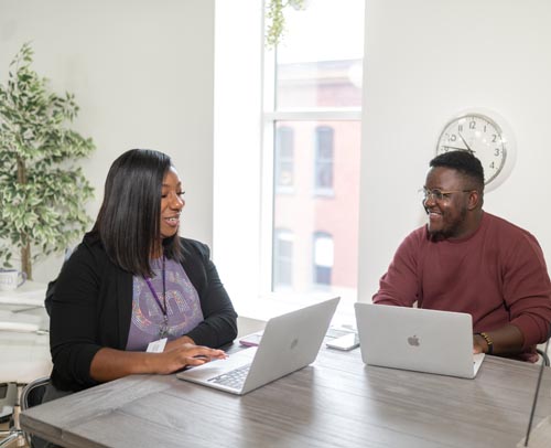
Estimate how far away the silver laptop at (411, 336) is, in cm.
200.2
